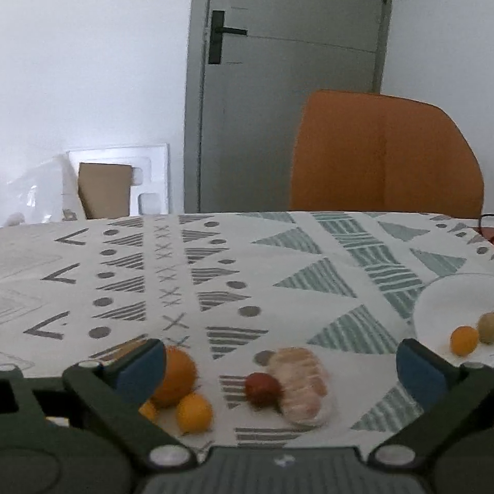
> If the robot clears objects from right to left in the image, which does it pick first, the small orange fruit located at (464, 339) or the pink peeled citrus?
the small orange fruit
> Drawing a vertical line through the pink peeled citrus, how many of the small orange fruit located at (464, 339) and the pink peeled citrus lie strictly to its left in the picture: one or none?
none
